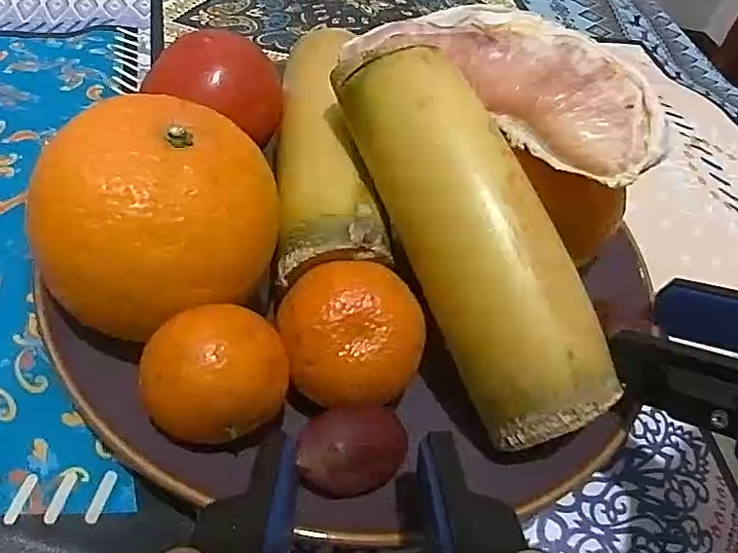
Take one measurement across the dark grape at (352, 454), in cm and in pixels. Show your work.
Physical size ≈ 2.1 cm
Edges: (348, 407), (357, 496)
Size in the image = √((357 − 348)² + (496 − 407)²) = 89 px
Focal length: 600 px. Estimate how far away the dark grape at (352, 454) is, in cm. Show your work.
Depth = focal length × physical size ÷ size in the image = 600 × 2.1 ÷ 89 = 14.2 cm
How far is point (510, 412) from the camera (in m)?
0.135
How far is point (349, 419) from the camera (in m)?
0.136
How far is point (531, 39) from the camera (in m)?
0.167
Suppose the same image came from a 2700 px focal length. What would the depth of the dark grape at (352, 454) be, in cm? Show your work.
Depth = focal length × physical size ÷ size in the image = 2700 × 2.1 ÷ 89 = 63.7 cm
